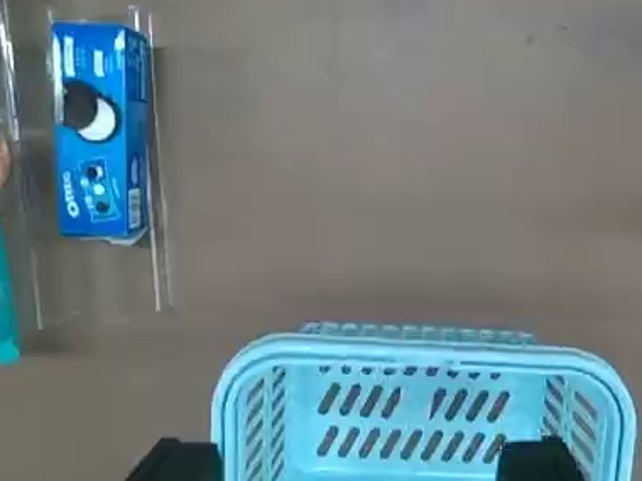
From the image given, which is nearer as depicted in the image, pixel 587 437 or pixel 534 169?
pixel 587 437

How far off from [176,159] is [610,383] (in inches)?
17.53

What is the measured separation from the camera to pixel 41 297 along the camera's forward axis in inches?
27.39

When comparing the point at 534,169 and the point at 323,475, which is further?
the point at 323,475

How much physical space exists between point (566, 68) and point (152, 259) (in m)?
0.446

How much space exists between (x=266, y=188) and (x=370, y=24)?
18.6cm

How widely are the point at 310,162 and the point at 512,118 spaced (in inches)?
7.91

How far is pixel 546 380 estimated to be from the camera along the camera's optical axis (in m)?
0.633

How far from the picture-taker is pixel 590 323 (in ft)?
2.087

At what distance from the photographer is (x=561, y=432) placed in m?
0.585

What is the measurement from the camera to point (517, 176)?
0.623 m

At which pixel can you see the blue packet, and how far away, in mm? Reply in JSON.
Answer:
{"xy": [100, 135], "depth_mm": 575}

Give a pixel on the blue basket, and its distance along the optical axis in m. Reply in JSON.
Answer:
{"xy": [424, 390], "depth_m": 0.664}

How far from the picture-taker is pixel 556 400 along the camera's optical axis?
0.600 meters

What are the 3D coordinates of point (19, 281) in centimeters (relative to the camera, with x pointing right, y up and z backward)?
(-28.8, -3.9, -66.8)

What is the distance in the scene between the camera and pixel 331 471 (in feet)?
2.243

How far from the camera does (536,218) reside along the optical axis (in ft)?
2.056

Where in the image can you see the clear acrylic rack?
(97, 299)

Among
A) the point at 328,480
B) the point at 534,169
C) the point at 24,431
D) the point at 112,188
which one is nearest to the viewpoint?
the point at 112,188

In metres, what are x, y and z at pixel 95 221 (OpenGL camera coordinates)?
(-0.190, 0.016, -0.586)
